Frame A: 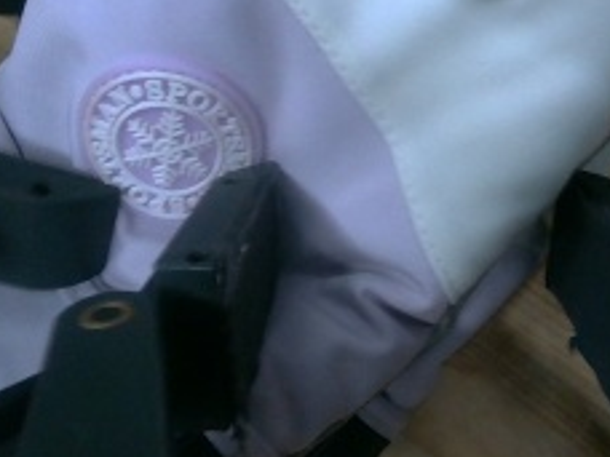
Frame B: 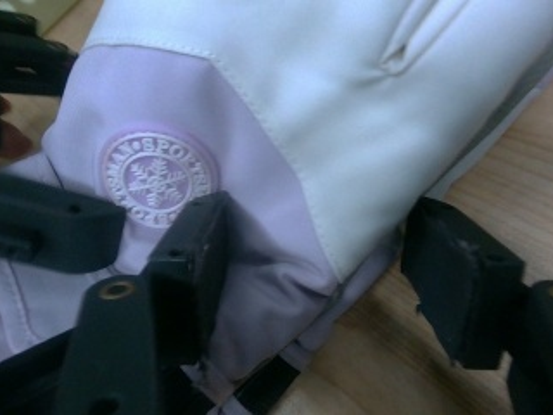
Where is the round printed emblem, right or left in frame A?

Left

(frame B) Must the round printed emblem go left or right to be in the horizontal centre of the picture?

Right

